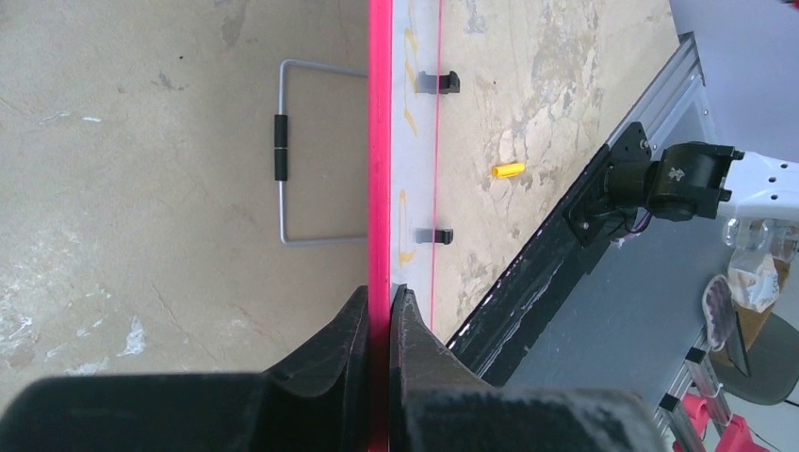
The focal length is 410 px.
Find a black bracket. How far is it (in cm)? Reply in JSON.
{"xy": [448, 82], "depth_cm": 40.2}
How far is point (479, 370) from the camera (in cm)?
48.8
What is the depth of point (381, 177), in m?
0.105
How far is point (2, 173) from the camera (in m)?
0.248
